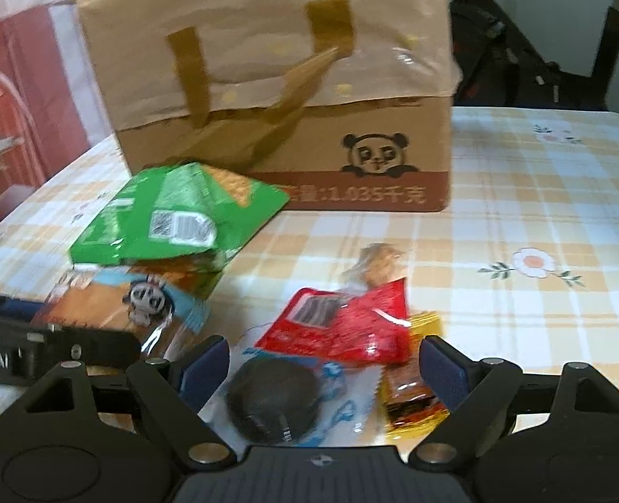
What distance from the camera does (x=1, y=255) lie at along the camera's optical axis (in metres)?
0.376

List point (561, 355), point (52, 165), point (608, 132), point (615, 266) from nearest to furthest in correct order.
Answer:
point (561, 355)
point (615, 266)
point (608, 132)
point (52, 165)

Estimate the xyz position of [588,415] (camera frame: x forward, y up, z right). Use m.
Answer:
(0.056, -0.032, 0.054)

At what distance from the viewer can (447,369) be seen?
0.104 m

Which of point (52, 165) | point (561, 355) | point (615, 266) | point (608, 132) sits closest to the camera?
point (561, 355)

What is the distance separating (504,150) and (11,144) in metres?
0.735

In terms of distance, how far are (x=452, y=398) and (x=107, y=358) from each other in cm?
13.8

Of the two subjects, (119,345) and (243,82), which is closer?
(119,345)

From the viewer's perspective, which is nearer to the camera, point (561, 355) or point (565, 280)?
point (561, 355)

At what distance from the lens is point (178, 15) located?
0.759ft

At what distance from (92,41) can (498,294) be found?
367mm

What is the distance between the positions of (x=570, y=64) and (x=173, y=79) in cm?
138.7

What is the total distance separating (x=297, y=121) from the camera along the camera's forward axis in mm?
265

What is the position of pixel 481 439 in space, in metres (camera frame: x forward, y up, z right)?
(0.059, -0.034, 0.031)

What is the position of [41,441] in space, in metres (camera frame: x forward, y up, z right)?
(0.050, -0.034, -0.048)

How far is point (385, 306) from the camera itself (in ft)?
0.646

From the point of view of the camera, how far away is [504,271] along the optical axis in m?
0.222

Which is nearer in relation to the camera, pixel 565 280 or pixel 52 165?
pixel 565 280

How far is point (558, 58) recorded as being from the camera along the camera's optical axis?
3.493ft

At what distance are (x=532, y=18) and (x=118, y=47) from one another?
1456 mm

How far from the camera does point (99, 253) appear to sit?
23.1 cm

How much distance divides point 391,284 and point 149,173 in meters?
0.170

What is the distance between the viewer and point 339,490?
1.90 inches
